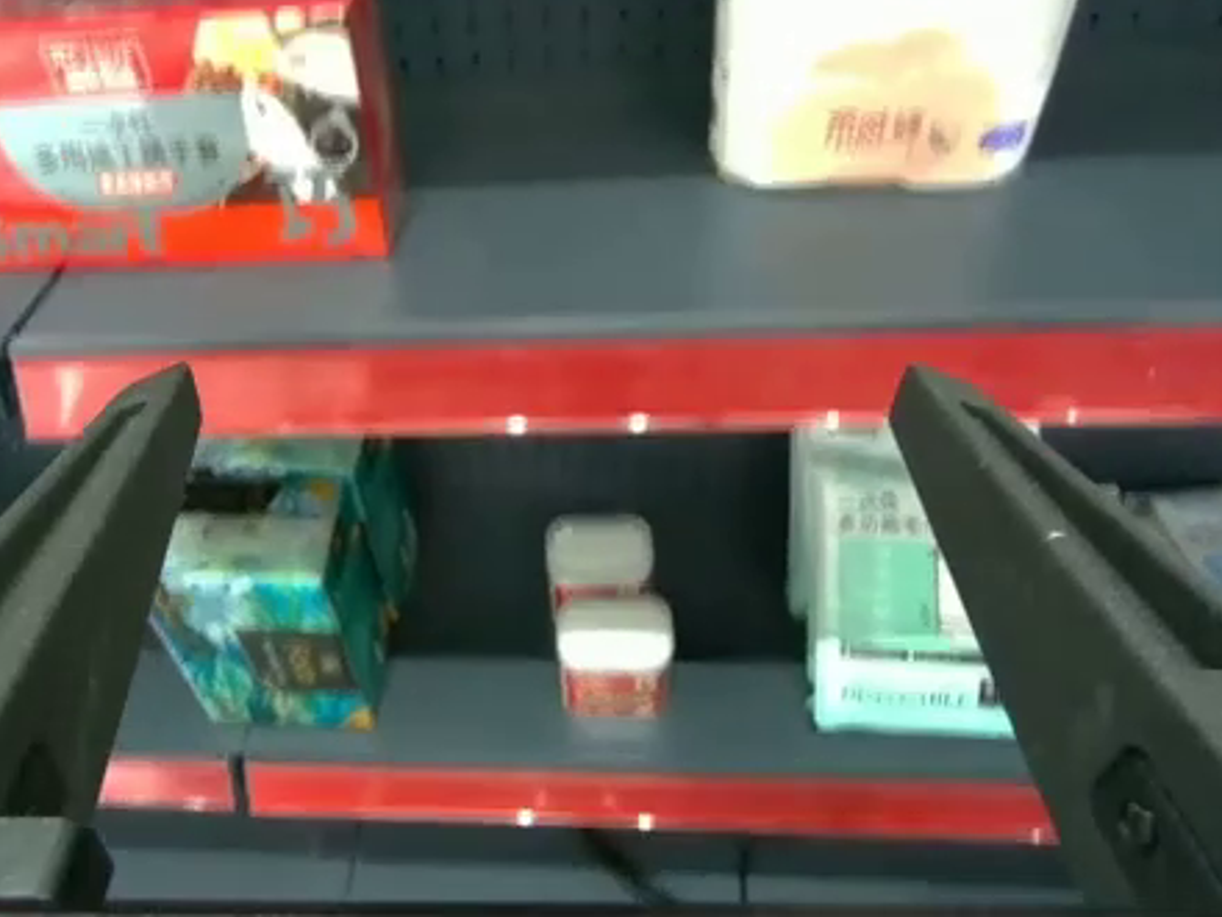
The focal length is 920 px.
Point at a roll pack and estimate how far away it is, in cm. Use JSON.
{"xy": [901, 56], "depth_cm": 42.7}
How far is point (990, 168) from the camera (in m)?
0.458
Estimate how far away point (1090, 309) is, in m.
0.373
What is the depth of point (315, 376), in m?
0.430
